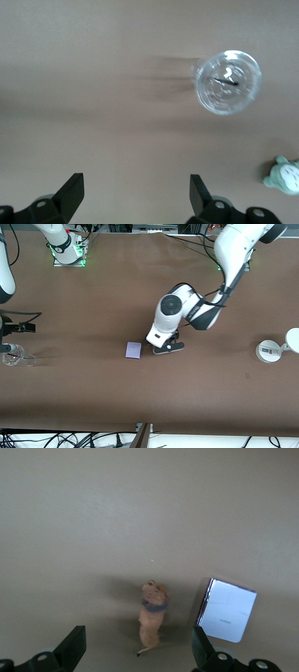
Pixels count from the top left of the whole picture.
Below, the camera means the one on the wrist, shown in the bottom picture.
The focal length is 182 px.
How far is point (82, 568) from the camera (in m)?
0.265
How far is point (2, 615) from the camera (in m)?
0.266
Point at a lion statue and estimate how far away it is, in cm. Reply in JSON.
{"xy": [152, 618], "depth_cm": 24.9}
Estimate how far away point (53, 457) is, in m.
0.245
